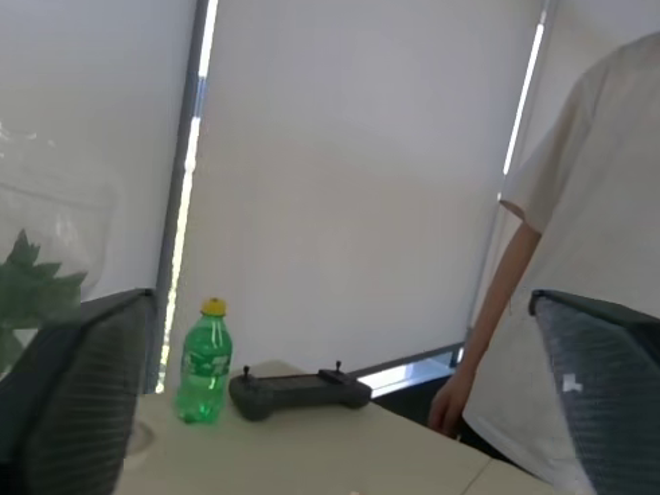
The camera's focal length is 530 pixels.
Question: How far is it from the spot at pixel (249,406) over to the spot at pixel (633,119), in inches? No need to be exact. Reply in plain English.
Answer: The estimated distance from the spot at pixel (633,119) to the spot at pixel (249,406) is 26 inches.

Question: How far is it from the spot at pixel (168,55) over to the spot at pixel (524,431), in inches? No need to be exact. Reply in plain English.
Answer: The estimated distance from the spot at pixel (524,431) to the spot at pixel (168,55) is 32 inches.

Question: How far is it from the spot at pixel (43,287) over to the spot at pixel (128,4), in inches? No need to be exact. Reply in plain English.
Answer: The estimated distance from the spot at pixel (128,4) to the spot at pixel (43,287) is 22 inches.

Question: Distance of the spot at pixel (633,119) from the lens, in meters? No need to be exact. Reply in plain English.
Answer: The spot at pixel (633,119) is at a depth of 0.78 meters.

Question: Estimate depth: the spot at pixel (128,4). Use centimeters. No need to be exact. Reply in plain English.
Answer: The spot at pixel (128,4) appears at a camera distance of 77 centimeters.

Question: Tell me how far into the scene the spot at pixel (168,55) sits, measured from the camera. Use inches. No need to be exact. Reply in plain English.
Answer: Seen from the camera, the spot at pixel (168,55) lies at a depth of 33 inches.

